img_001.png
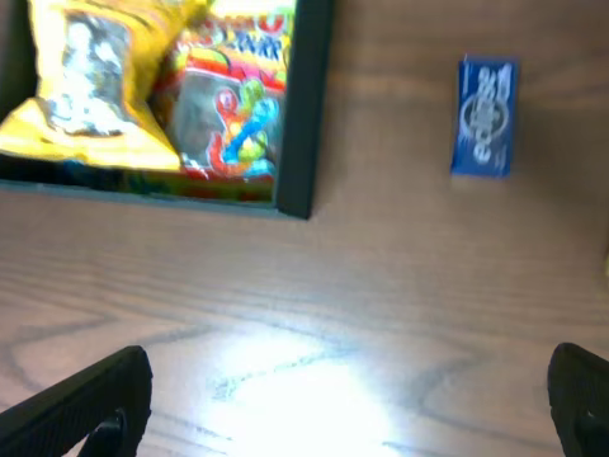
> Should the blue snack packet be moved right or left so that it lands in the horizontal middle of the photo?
left
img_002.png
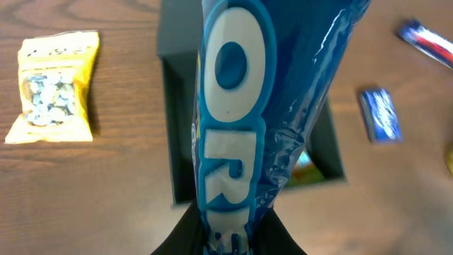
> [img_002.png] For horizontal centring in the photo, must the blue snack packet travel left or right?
left
